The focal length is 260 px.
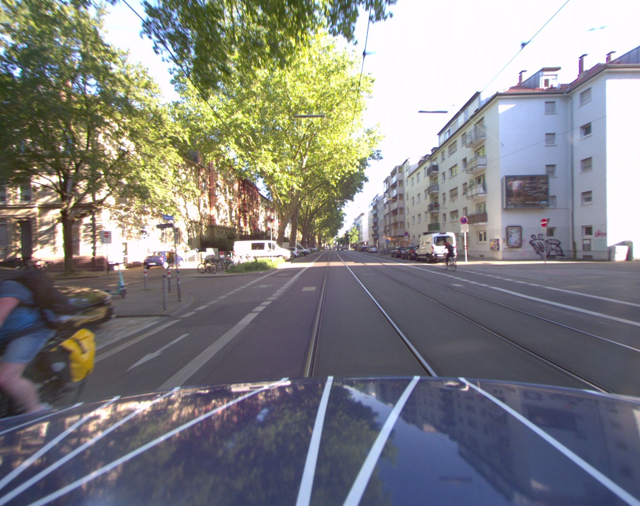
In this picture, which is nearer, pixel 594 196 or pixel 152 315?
pixel 152 315

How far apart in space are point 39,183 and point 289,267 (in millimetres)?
16675

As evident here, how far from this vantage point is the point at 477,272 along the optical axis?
14206 millimetres

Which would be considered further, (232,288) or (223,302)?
(232,288)

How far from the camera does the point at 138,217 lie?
23573 mm

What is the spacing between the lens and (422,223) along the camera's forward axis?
40.5m

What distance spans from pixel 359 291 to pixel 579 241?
23.3 m

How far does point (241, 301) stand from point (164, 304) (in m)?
2.42

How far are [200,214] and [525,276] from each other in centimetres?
3445

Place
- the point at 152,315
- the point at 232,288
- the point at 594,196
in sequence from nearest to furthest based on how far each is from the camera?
the point at 152,315
the point at 232,288
the point at 594,196

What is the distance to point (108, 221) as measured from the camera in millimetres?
20547

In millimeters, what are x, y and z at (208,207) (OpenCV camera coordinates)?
(-15540, -6357, 36626)

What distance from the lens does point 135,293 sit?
36.2ft

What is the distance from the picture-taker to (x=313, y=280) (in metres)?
12.7

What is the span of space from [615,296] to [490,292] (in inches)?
136

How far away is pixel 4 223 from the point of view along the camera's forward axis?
20.5 m

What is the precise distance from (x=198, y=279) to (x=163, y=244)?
14.8 m

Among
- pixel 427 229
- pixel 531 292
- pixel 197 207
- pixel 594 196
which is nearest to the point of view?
pixel 531 292

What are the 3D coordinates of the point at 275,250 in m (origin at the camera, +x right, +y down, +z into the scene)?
(-4.41, -0.23, 26.12)

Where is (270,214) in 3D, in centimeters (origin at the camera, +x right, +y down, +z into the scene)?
(-1389, -1094, 7297)

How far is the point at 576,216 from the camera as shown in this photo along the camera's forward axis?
20529 mm

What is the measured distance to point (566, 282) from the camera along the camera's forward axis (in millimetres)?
10189

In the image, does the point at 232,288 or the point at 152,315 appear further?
the point at 232,288
